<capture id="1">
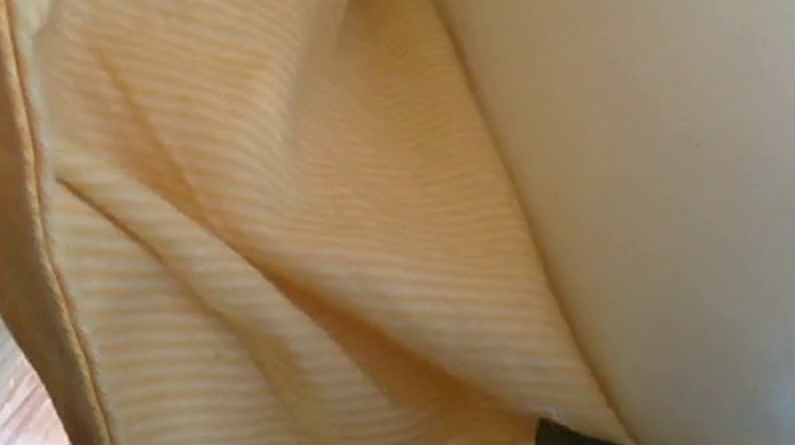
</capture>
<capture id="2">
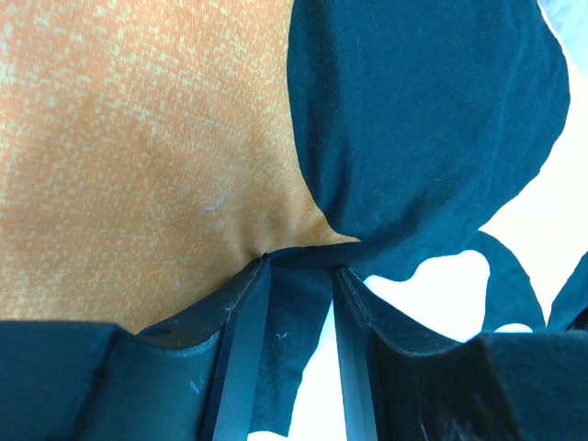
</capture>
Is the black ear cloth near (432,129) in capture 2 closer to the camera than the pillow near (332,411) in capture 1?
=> no
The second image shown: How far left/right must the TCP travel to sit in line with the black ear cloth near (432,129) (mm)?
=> right 52 mm
